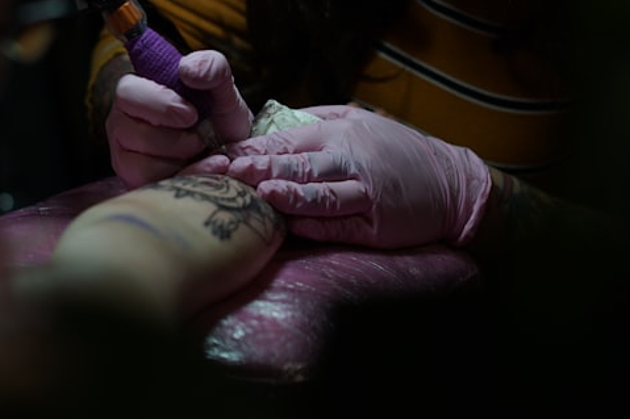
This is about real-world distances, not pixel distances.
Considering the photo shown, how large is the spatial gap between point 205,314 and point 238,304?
42 millimetres

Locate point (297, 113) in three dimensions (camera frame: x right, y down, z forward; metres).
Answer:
(-0.02, -0.09, 1.26)

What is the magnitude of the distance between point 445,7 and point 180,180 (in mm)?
387

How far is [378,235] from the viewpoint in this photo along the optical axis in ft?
3.88

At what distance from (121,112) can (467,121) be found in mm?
368

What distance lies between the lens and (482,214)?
1.22 metres

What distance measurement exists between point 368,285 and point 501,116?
0.31 m

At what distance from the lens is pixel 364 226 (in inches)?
46.6

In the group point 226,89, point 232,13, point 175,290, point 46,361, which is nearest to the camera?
point 46,361

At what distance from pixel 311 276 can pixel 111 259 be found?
23cm

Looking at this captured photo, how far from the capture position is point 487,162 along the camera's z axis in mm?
1341

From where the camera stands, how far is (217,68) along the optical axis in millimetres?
1132

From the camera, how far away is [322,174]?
1.17 meters

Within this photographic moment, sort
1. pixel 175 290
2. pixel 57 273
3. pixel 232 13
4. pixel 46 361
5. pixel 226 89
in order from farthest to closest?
pixel 232 13 > pixel 226 89 > pixel 175 290 > pixel 57 273 > pixel 46 361

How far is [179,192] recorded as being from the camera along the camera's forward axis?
3.58 ft

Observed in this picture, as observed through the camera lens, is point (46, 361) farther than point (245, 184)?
No

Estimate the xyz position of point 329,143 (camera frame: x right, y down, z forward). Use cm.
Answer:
(1, -6, 120)

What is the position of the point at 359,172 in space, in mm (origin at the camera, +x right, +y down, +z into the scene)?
(38, -31, 1166)

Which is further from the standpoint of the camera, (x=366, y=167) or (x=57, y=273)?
(x=366, y=167)

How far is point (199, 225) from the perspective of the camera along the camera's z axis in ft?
3.42

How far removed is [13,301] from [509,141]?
920mm

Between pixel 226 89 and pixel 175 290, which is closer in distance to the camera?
pixel 175 290

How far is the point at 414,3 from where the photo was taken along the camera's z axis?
138 cm
